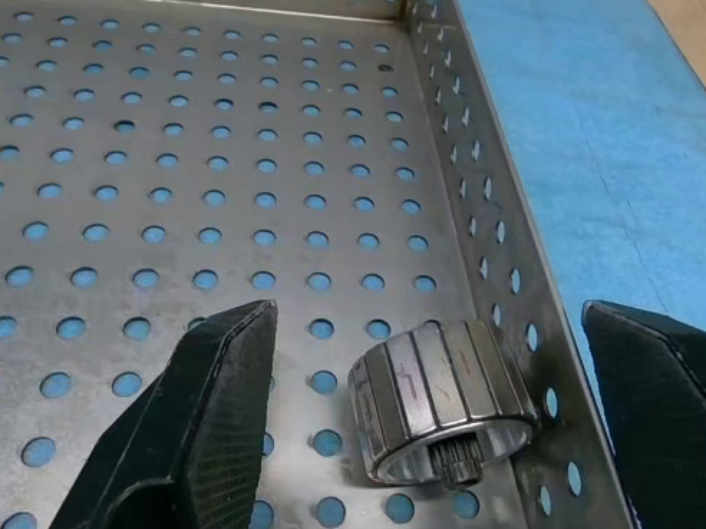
Operator: is point x=356, y=171 closer than 0.1 metres to the camera
Yes or no?
Robot: no
Operator: which one is more distant the metal roller near x=442, y=400 or point x=645, y=496
Robot: the metal roller near x=442, y=400
Operator: Work out how far point x=481, y=234 is from the camera's viewpoint.
Robot: about 0.150 metres
Operator: is point x=359, y=452 behind point x=320, y=45 depth-wise
Yes or no?
Robot: no
